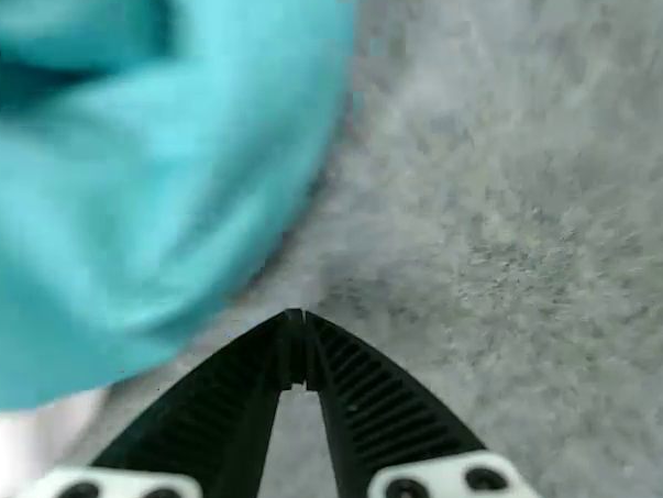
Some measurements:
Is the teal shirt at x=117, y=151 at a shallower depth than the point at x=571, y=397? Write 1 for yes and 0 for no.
1
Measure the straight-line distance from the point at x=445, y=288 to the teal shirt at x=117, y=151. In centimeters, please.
Just about 9 centimeters.
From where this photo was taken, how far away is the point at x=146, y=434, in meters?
Roughly 0.08 meters from the viewpoint.
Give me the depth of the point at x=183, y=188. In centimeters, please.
Depth: 8 centimeters.
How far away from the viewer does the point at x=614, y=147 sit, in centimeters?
13 centimeters.
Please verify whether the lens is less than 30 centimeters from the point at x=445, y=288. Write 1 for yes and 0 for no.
1
